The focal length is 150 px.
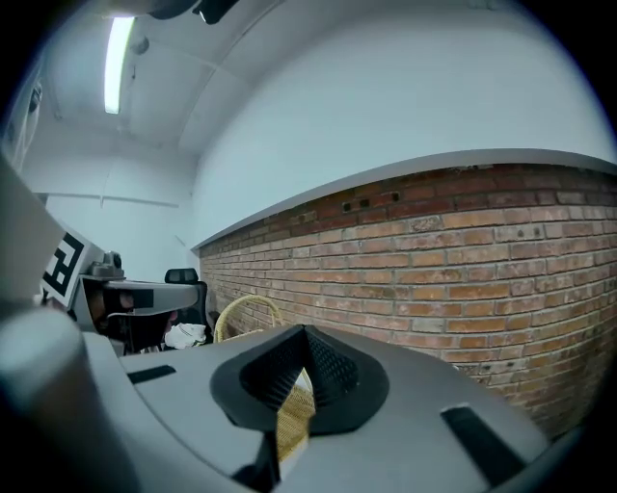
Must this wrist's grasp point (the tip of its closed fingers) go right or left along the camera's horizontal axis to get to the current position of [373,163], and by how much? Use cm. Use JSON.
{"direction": "right", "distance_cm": 21.4}

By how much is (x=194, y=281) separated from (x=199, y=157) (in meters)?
2.312

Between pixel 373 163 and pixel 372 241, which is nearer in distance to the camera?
pixel 373 163

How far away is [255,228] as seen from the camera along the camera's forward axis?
3.222 feet

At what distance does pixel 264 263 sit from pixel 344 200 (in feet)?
2.000

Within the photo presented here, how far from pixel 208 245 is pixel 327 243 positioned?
1.669 metres

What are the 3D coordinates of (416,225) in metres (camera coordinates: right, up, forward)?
(0.381, 0.108, 0.428)

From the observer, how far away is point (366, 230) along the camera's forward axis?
21.19 inches

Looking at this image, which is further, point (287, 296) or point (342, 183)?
point (287, 296)

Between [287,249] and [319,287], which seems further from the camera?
[287,249]

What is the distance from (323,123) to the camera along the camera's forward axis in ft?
1.580

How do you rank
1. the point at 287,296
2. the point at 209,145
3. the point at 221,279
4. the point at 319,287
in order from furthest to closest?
1. the point at 209,145
2. the point at 221,279
3. the point at 287,296
4. the point at 319,287

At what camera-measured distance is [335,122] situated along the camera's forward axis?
44.8 centimetres

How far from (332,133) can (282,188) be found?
30.8 centimetres

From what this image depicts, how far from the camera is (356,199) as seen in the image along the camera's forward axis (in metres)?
0.560

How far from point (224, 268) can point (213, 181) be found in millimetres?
900

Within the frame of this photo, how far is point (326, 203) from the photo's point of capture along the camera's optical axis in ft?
2.120

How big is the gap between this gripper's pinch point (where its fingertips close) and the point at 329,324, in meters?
0.594

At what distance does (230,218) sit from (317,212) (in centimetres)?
63.9

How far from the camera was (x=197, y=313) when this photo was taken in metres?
1.231

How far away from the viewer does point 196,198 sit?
172.5cm

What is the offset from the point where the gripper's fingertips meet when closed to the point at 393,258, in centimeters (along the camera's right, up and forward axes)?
(32.0, 4.8, 37.1)

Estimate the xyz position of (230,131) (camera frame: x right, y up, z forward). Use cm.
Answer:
(-75.8, 126.7, 110.3)

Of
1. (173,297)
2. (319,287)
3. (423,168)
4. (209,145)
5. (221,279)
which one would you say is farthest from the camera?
(209,145)

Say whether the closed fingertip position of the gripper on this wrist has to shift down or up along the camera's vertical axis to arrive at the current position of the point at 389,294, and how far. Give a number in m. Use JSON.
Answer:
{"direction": "down", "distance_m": 0.082}

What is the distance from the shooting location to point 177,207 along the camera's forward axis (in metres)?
1.798

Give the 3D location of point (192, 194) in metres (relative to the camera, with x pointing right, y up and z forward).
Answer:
(-1.897, 1.039, 1.963)
